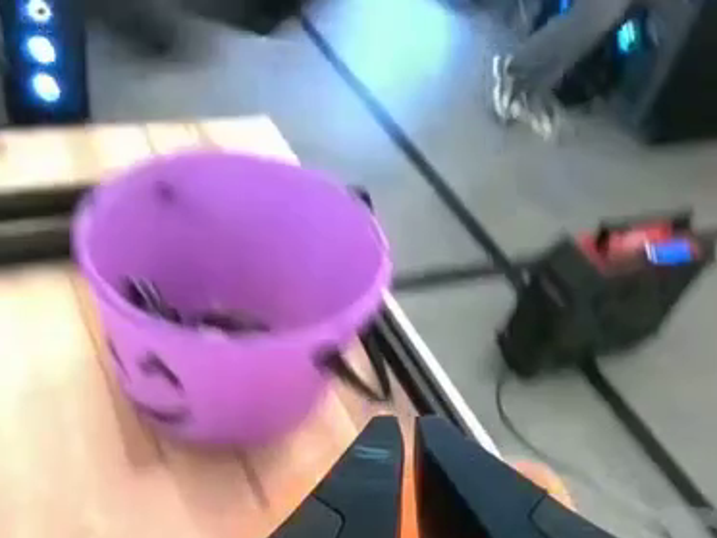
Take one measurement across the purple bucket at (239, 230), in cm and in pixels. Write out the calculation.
Actual span: about 19.3 cm
Edges: (196, 153), (292, 428)
Span in pixels = sqrt((292 - 196)^2 + (428 - 153)^2) = 291 px
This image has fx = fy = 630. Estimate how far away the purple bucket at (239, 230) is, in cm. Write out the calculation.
Depth = focal length * actual span / span in pixels = 630 * 19.3 / 291 = 41.8 cm
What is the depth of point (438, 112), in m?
2.711
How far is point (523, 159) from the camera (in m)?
2.602
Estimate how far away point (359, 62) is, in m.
2.859
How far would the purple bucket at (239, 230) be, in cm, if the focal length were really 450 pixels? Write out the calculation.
Depth = focal length * actual span / span in pixels = 450 * 19.3 / 291 = 29.8 cm
